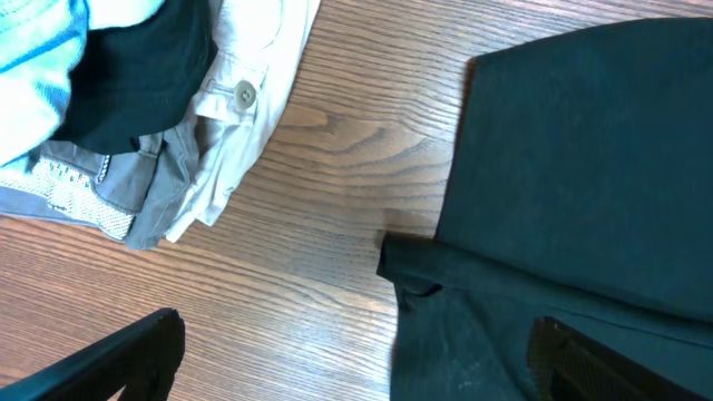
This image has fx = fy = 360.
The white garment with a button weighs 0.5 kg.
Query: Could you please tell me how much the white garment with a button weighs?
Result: 0.5 kg
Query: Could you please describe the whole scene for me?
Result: A wooden surface with visible grain is seen from above, with a pile of clothes in the upper left that includes light blue, black, grey and white fabric. A dark garment is spread out on the right. Two black gripper tips reach in from the bottom corners.
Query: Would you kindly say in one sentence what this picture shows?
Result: It shows a dark garment laid out on a wooden surface beside a pile of clothes, with the two dark tips of a gripper at the bottom.
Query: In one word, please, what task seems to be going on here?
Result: Folding
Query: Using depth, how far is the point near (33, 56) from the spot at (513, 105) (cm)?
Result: 23.9 cm.
